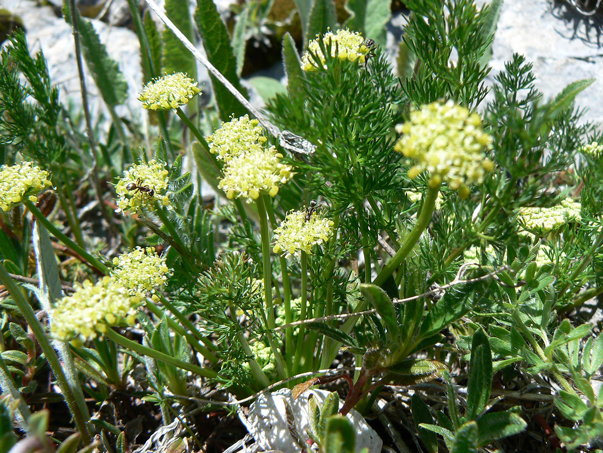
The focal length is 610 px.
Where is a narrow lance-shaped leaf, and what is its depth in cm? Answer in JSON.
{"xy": [100, 62], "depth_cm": 23.3}
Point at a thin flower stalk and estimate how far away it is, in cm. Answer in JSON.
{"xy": [302, 313], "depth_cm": 14.0}
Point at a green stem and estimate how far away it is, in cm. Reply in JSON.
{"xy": [285, 296], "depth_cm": 14.8}
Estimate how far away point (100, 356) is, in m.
0.161
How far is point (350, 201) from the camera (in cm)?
13.2
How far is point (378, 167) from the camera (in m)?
0.132
